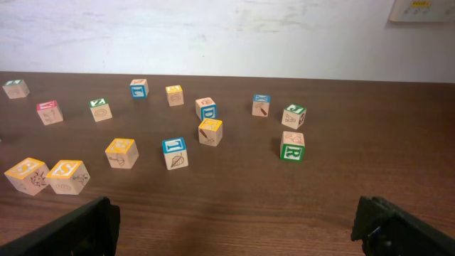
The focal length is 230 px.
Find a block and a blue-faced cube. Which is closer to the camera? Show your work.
Block: pixel (25, 175), depth ≈ 27.3 cm
Blue-faced cube: pixel (174, 148), depth ≈ 31.4 cm
Depths: 27.3 < 31.4
Answer: block
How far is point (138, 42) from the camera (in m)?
0.571
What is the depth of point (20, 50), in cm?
60.1
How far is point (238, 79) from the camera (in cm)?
59.3
